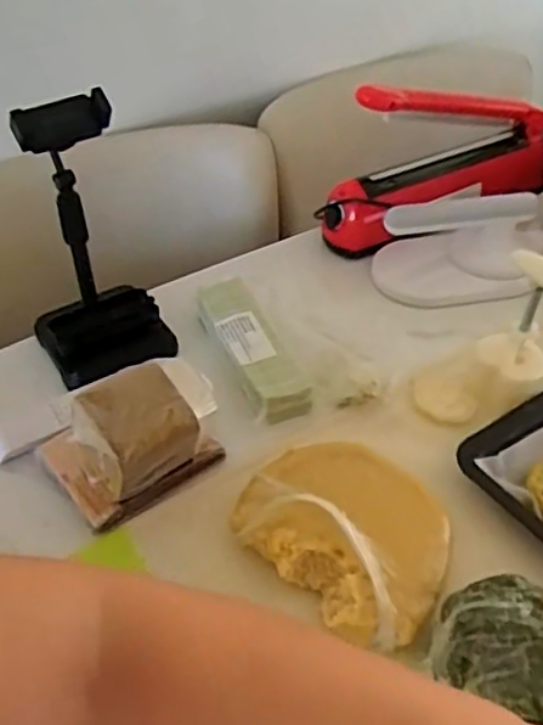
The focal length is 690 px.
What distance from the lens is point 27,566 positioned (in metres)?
0.297

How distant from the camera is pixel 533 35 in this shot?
138.1 cm

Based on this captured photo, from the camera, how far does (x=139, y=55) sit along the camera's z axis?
102.5 centimetres

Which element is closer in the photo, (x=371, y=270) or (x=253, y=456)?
(x=253, y=456)

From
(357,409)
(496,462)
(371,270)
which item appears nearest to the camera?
(496,462)

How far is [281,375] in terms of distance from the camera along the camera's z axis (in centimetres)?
64.3

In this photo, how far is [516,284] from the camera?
771 mm

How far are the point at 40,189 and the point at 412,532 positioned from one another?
525 millimetres

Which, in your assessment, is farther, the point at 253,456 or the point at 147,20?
the point at 147,20

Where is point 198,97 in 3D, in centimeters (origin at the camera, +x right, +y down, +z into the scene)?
(-12.6, -45.2, 119.4)

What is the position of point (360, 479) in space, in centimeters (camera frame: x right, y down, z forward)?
(7.1, 9.5, 56.4)

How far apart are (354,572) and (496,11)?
1138mm

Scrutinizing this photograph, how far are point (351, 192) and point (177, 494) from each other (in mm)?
410

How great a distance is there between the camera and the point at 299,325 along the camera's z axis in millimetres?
740

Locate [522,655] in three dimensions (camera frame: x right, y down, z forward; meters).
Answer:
(0.149, 0.174, 0.421)

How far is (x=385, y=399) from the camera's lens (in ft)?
2.158

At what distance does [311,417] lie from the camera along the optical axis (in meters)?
0.655

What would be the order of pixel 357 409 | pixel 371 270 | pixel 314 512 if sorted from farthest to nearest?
pixel 371 270, pixel 357 409, pixel 314 512

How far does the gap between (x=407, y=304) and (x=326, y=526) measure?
35.1 cm

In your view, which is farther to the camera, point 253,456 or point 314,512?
point 253,456

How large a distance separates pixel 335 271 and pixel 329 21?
0.474 meters

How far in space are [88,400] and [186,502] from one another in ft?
0.434

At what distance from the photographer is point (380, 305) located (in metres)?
0.791
